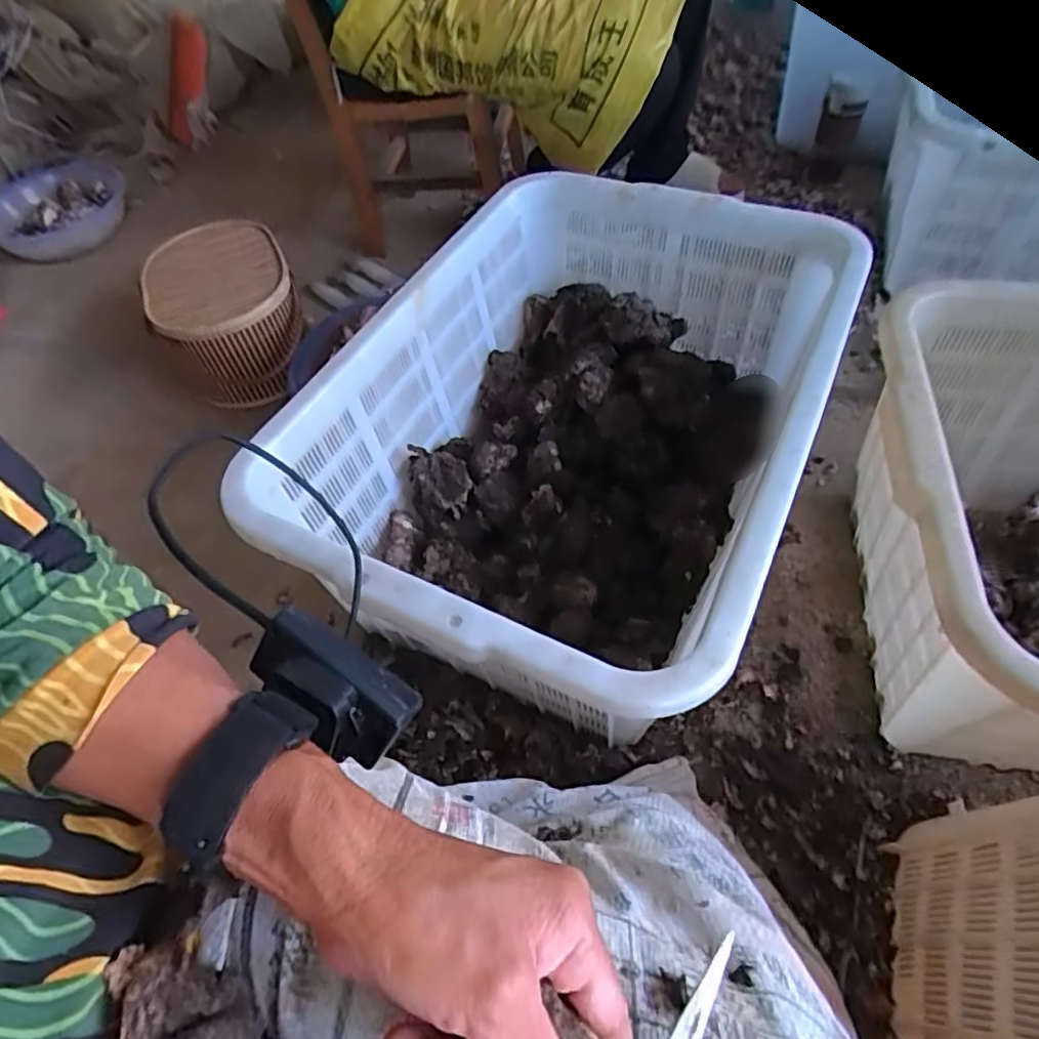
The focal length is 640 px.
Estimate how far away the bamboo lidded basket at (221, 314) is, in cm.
101.9
